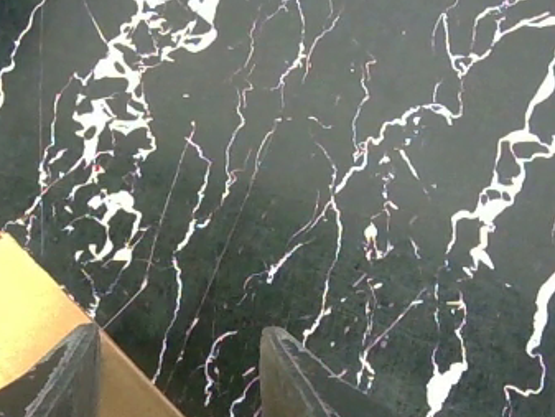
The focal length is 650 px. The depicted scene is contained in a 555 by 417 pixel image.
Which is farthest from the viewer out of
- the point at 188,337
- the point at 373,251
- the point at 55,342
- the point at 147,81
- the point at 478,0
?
the point at 478,0

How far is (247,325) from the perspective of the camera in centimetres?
32.8

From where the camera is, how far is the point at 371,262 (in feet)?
1.126

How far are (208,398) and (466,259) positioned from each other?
150 millimetres

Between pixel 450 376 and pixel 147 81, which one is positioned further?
pixel 147 81

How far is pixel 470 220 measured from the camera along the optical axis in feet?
1.162

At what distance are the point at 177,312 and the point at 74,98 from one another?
0.451 ft

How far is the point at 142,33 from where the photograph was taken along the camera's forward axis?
0.377 m

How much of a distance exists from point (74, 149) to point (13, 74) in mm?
61

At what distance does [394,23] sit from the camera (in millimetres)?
388

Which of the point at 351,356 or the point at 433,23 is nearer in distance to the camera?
the point at 351,356

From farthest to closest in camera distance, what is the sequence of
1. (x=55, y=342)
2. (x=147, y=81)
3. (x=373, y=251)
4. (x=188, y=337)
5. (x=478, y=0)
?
1. (x=478, y=0)
2. (x=147, y=81)
3. (x=373, y=251)
4. (x=188, y=337)
5. (x=55, y=342)

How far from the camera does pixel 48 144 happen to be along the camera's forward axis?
352 millimetres

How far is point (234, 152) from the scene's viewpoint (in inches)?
14.08

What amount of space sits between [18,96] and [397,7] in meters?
0.224

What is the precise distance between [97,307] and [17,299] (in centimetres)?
18.5

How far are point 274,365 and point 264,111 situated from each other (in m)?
0.253

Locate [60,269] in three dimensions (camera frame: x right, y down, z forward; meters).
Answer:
(-0.116, 0.032, 0.330)

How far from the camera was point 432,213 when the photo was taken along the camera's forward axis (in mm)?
354

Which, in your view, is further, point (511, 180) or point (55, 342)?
point (511, 180)

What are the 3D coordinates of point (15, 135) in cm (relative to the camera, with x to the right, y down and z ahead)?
(-14.8, -4.1, 35.3)

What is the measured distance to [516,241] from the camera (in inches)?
13.86

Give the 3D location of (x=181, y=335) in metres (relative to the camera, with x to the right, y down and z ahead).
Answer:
(-0.049, 0.065, 0.324)
